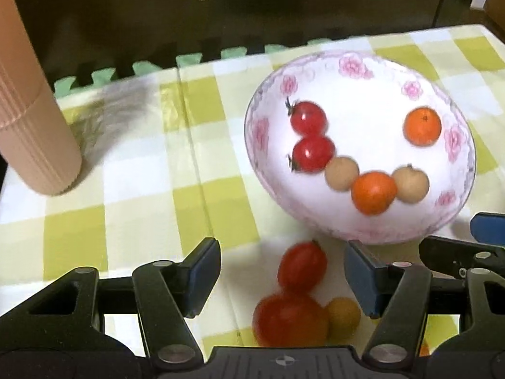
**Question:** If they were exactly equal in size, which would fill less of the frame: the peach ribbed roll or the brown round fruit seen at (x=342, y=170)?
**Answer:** the brown round fruit

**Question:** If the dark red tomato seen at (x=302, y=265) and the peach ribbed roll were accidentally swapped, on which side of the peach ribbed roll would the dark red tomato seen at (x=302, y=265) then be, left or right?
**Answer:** left

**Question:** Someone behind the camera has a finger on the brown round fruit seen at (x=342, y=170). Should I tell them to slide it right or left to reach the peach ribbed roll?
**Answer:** left

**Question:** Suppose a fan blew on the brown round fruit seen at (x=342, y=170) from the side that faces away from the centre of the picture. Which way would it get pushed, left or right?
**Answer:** left

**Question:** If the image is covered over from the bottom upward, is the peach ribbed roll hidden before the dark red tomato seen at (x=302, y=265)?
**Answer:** no

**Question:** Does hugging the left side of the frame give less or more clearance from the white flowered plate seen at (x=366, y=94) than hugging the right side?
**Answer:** more

